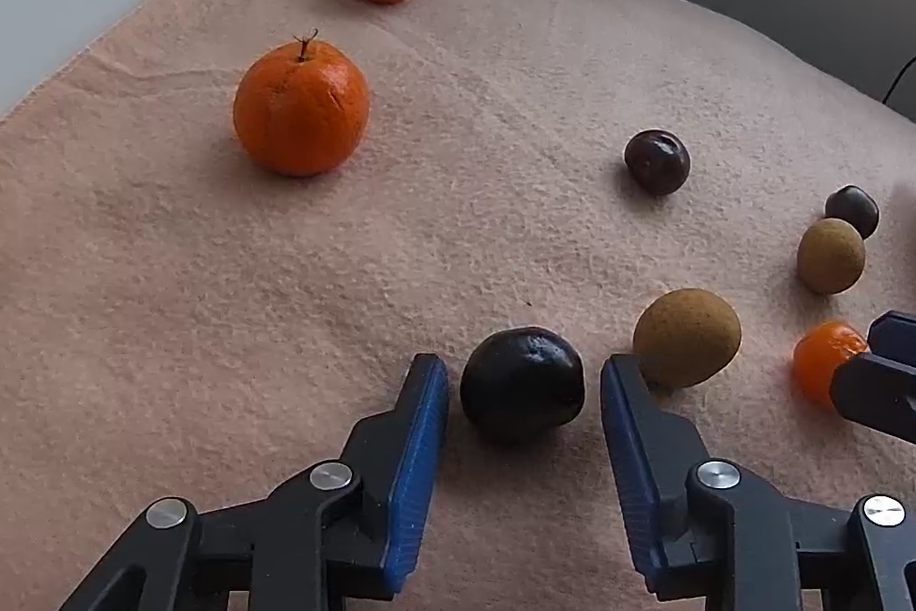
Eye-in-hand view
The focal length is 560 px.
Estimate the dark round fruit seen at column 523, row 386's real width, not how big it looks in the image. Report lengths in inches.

1.0 inches

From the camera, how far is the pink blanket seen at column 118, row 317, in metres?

0.106 metres

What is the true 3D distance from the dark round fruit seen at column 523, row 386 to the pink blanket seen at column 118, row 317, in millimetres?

96 millimetres

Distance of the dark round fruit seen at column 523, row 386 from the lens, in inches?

4.3 inches

